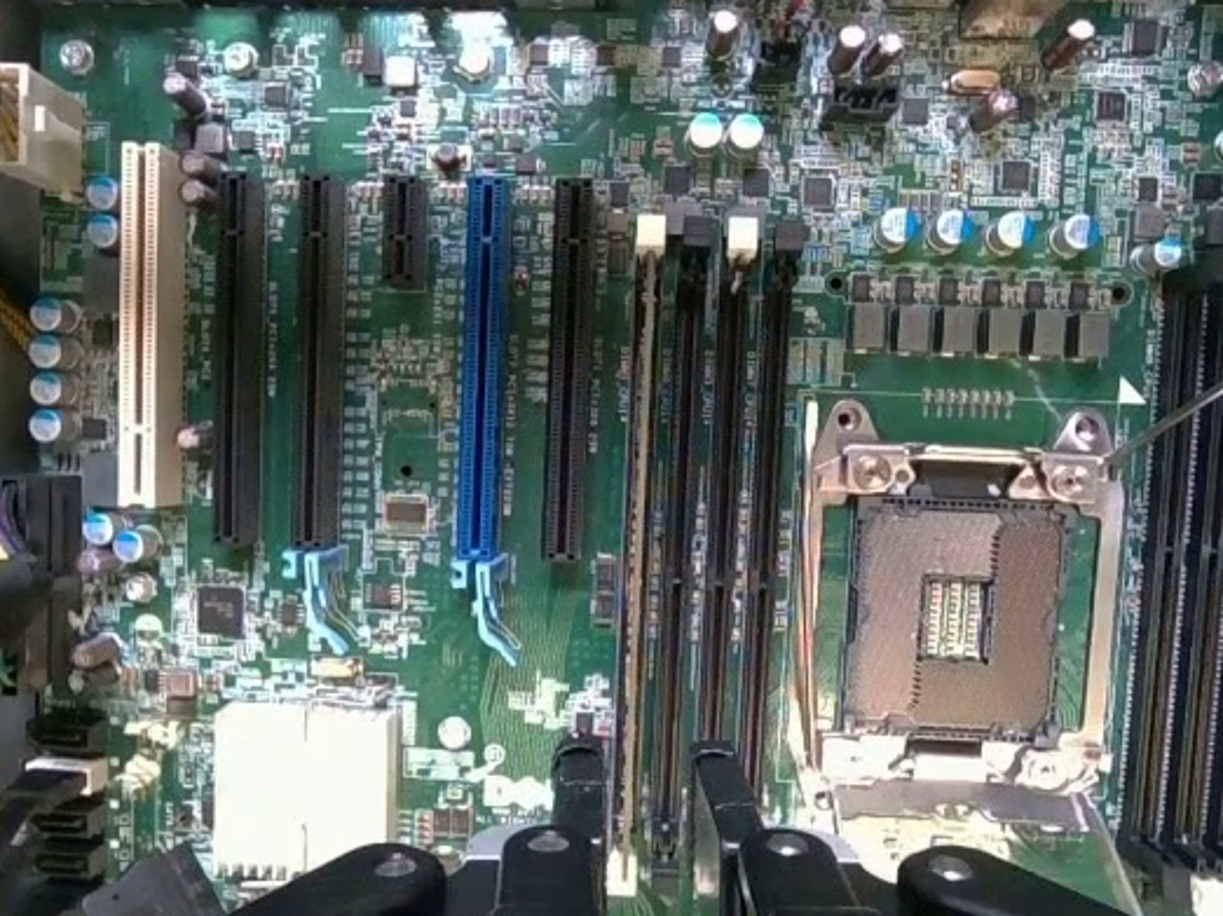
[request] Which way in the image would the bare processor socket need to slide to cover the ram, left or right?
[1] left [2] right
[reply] [1] left
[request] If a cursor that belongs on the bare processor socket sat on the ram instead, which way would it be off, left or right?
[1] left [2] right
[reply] [1] left
